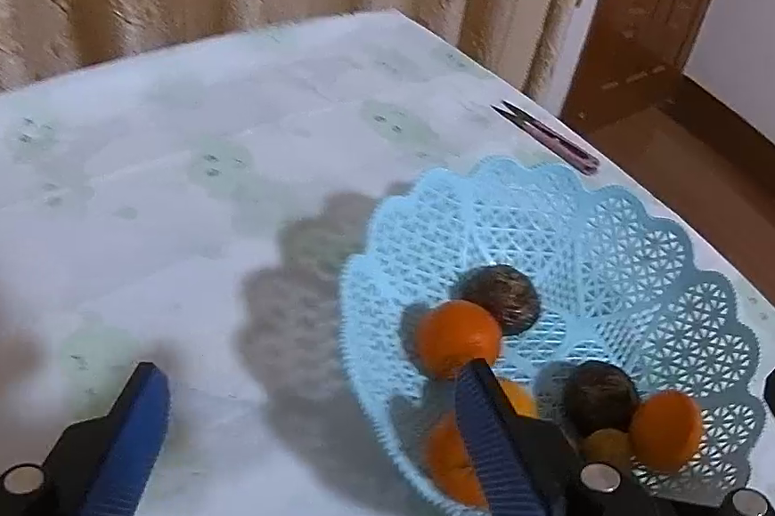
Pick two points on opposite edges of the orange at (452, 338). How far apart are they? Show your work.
True size ≈ 3.8 cm
Edge pixels: (417, 351), (497, 323)
Apparent size = √((497 - 417)² + (351 - 323)²) = 85 px
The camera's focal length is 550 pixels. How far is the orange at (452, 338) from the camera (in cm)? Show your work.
Distance from the camera = focal length × true size / apparent size = 550 × 3.8 / 85 = 24.6 cm
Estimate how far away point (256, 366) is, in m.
0.253
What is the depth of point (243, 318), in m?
0.271
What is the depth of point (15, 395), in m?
0.227
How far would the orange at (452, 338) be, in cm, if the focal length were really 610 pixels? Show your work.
Distance from the camera = focal length × true size / apparent size = 610 × 3.8 / 85 = 27.3 cm
